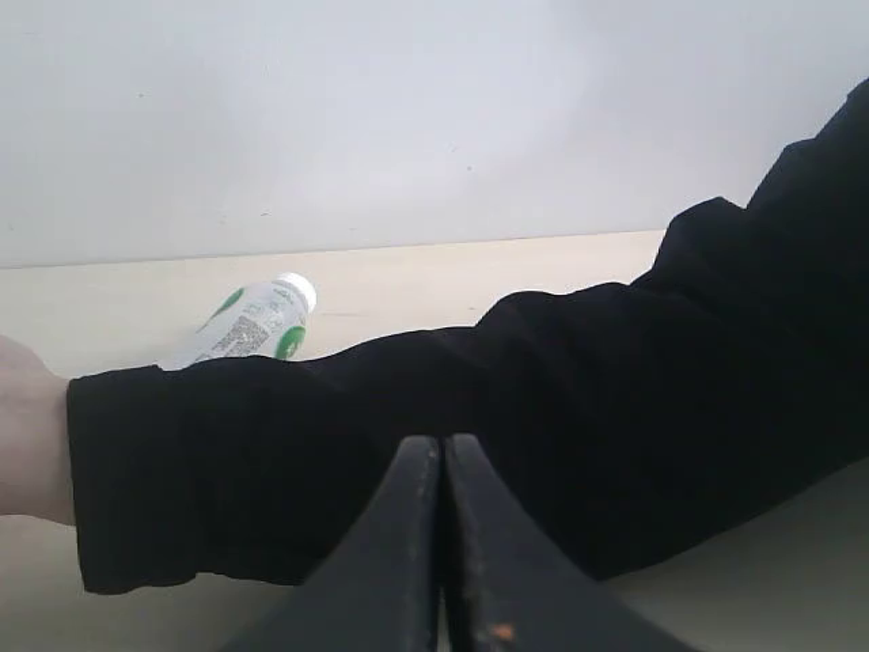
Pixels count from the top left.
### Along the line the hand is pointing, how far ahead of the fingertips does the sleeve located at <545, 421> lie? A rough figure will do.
13 centimeters

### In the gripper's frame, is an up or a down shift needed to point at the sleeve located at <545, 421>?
Down

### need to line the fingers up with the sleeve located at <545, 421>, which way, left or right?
Right

